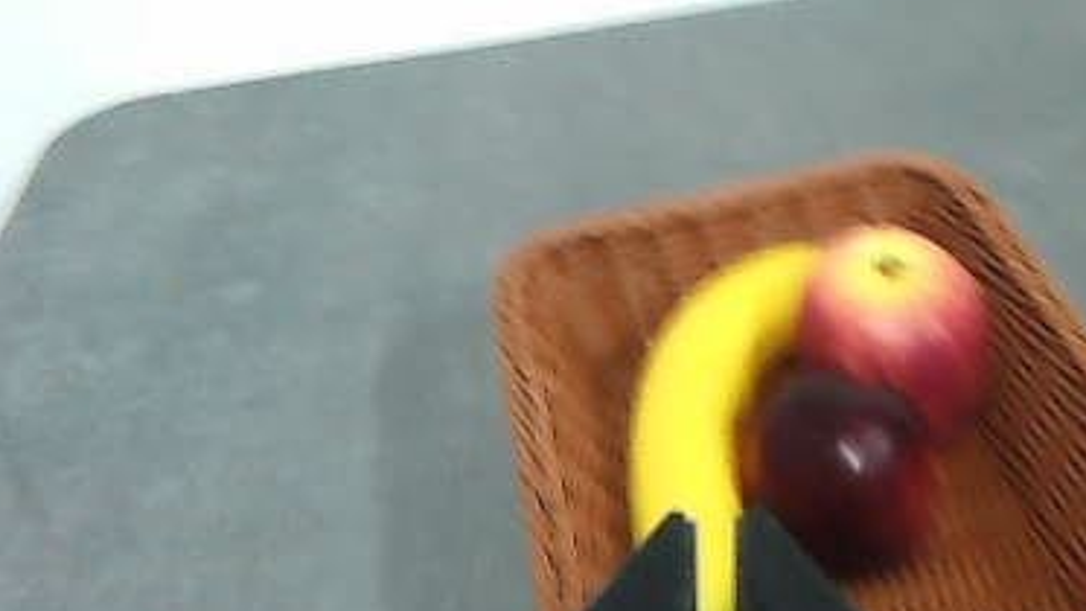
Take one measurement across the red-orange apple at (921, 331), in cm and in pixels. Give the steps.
Physical size: about 6.9 cm
Edge pixels: (815, 269), (988, 371)
Size in the image = sqrt((988 - 815)^2 + (371 - 269)^2) = 201 px
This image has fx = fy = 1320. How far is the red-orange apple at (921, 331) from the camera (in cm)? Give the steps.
Distance from the camera = focal length * physical size / size in the image = 1320 * 6.9 / 201 = 45.3 cm
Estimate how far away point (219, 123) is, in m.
0.752
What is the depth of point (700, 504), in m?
0.415
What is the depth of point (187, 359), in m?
0.581
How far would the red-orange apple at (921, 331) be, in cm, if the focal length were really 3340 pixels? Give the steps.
Distance from the camera = focal length * physical size / size in the image = 3340 * 6.9 / 201 = 114.7 cm
